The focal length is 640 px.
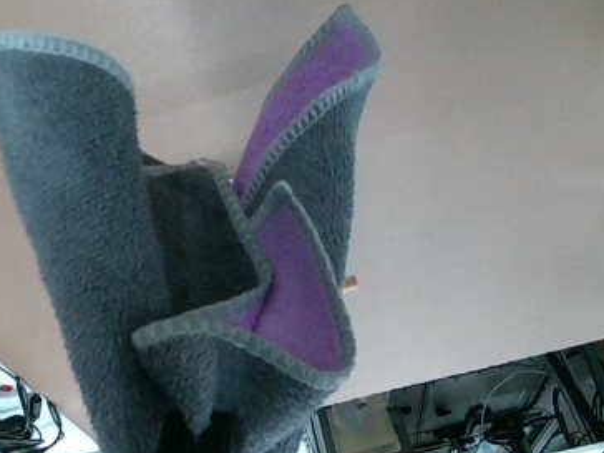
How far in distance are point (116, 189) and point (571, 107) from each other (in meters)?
0.682

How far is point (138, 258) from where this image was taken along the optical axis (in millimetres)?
152

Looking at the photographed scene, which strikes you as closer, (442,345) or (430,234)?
(430,234)

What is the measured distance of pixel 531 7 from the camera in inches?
23.43

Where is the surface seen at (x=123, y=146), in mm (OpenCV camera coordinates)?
(-42, -19, 148)

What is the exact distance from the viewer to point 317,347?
160 millimetres

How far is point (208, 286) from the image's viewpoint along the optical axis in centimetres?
17.7

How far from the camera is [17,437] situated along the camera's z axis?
41.85 inches

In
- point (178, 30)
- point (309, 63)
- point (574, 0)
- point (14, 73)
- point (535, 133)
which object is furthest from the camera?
point (535, 133)

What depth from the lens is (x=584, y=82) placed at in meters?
0.697

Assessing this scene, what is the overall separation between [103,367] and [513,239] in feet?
2.850

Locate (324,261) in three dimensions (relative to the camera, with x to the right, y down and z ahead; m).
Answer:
(0.006, 0.009, 0.172)

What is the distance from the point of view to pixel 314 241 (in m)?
0.176

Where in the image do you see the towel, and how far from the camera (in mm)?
(108,238), 148 mm

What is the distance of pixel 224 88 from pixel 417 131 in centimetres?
22.6

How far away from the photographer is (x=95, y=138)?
143 mm

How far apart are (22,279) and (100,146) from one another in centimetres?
69.2

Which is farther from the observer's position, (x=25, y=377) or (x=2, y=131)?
(x=25, y=377)
